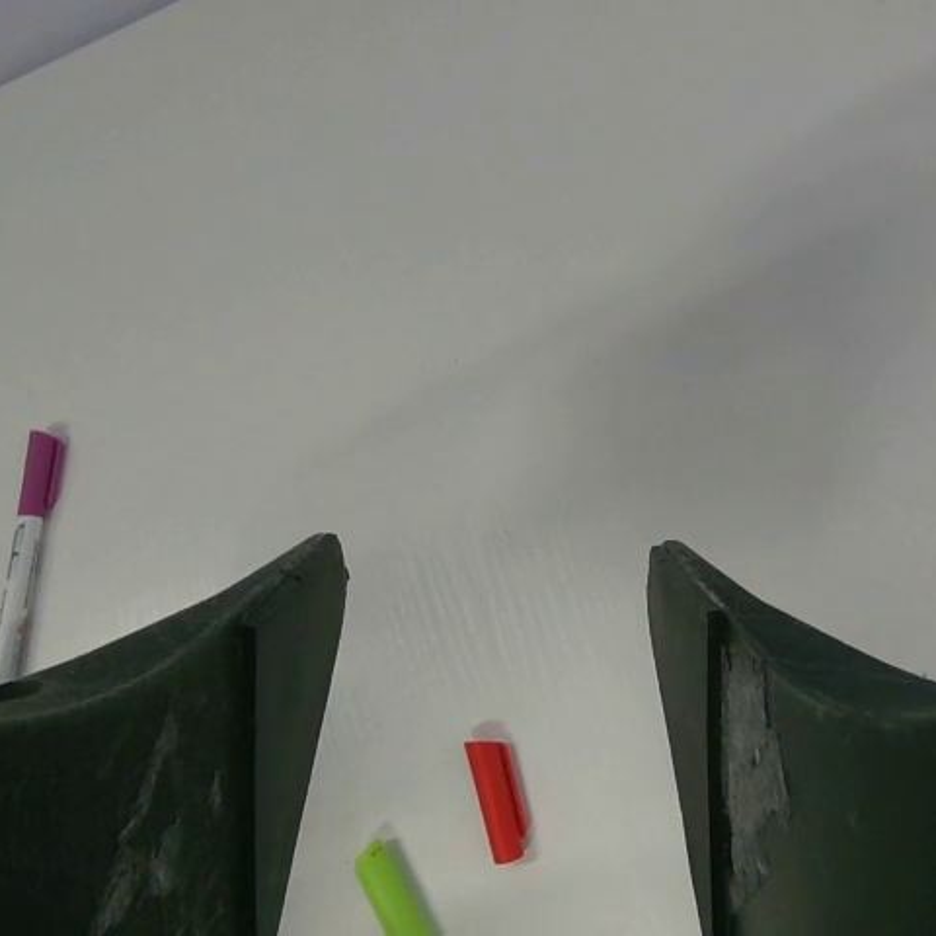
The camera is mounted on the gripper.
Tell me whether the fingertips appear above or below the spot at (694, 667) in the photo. Above.
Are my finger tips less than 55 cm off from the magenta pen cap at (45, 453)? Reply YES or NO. YES.
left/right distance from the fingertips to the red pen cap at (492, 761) Left 0.9 cm.
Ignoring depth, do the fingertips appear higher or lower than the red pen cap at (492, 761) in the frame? Higher.
